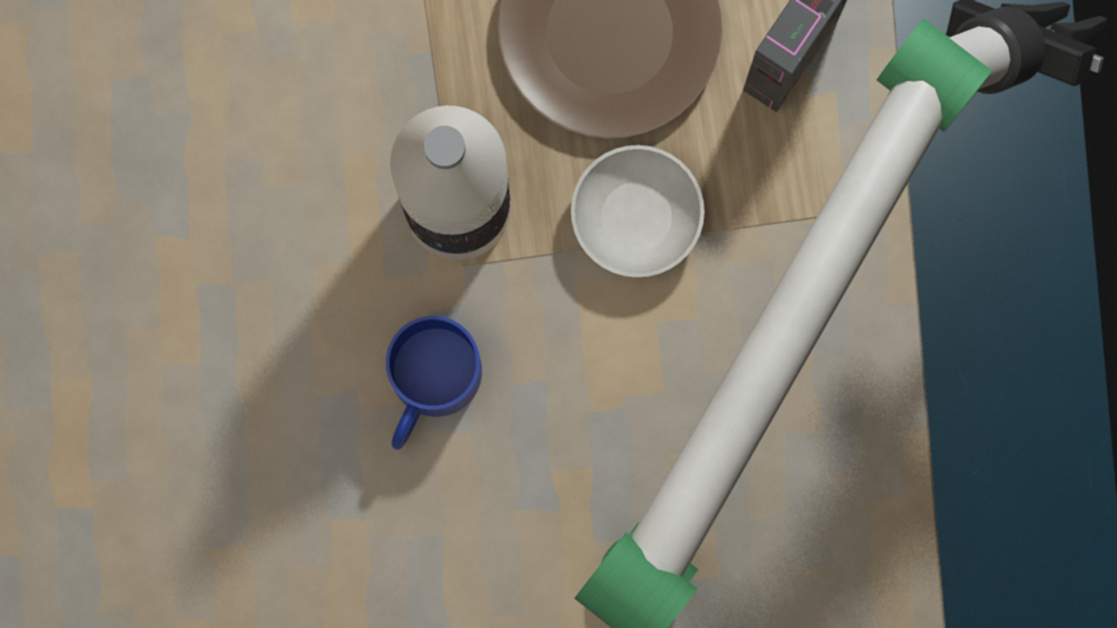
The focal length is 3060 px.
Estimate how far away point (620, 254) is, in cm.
253.3
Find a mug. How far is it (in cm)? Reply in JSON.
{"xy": [431, 371], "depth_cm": 252.8}
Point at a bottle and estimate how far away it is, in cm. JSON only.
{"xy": [452, 181], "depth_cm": 227.0}
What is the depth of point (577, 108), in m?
2.54
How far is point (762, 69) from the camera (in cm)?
243.5
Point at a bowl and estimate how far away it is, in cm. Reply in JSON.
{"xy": [637, 211], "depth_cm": 254.1}
